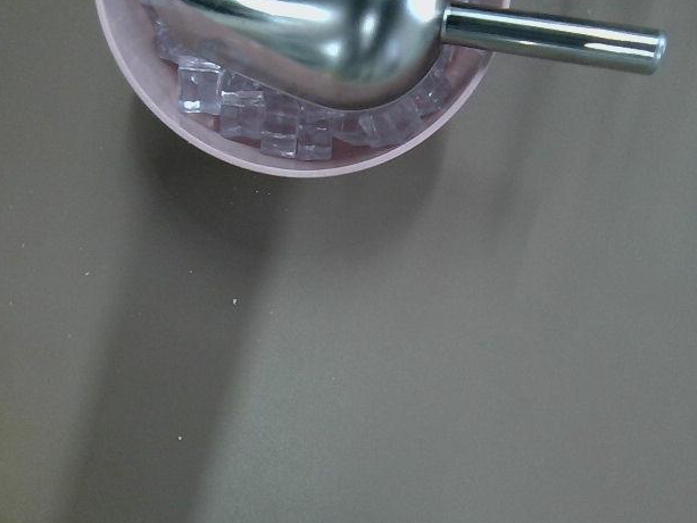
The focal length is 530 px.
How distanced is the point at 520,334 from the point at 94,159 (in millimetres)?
302

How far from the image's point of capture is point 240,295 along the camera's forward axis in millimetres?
348

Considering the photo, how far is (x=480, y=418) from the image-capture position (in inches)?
13.85

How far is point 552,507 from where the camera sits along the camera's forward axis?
355mm

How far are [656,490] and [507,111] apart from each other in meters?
0.274

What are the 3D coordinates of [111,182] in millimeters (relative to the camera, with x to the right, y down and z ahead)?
(-154, -52, 344)

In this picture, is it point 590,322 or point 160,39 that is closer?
point 160,39

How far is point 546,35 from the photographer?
22.7 cm

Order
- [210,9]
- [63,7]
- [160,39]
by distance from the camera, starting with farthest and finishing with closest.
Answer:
[63,7]
[160,39]
[210,9]

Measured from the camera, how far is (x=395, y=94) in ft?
0.843

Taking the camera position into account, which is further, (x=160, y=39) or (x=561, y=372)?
(x=561, y=372)

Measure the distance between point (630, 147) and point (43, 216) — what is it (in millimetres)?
388

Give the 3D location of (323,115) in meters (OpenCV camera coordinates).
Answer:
(-0.014, -0.081, 0.289)

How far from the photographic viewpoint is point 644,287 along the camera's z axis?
0.348 m

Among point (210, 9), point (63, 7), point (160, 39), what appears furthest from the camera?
point (63, 7)

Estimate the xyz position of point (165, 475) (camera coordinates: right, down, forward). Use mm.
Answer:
(-122, 143, 353)

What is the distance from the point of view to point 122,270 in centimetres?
34.6

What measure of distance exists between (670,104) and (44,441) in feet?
1.543

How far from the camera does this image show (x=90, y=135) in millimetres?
342

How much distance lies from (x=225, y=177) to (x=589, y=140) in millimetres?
240

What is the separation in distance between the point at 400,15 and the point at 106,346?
0.895ft

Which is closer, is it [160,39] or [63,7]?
[160,39]

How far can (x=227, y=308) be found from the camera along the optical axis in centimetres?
34.8
